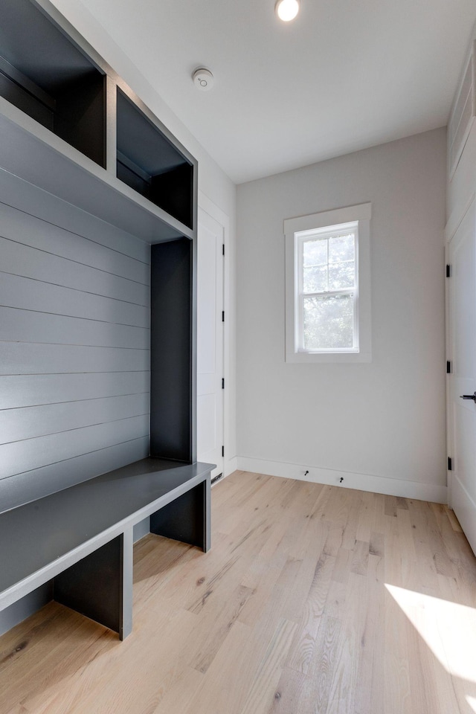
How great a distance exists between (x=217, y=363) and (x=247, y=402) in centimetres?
58

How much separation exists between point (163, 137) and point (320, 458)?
274cm

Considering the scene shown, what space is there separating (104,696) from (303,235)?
10.8ft

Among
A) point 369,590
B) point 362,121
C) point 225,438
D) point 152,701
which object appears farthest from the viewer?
point 225,438

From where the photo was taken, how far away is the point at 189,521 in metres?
1.99

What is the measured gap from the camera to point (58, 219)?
155 centimetres

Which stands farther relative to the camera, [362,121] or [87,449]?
[362,121]

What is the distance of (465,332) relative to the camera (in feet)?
6.97

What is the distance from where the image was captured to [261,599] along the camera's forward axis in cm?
156

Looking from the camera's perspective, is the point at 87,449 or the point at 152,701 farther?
the point at 87,449

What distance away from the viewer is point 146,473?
6.02 ft

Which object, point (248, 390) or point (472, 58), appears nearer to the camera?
point (472, 58)

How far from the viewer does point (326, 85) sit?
2242mm

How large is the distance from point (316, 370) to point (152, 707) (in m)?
2.49

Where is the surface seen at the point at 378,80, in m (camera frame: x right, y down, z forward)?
(0.92, -1.81, 2.19)

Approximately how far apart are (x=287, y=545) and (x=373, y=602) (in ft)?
1.88

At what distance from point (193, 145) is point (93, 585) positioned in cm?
302

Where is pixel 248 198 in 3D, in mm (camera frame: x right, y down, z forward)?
(104, -1650, 3471)

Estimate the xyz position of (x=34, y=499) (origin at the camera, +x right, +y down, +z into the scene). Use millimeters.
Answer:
(-881, 617, 1446)

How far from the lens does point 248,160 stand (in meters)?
3.10

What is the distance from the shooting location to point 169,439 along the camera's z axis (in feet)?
6.89

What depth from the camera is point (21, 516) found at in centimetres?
131

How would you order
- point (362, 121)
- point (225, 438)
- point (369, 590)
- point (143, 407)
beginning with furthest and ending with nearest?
point (225, 438) > point (362, 121) > point (143, 407) > point (369, 590)
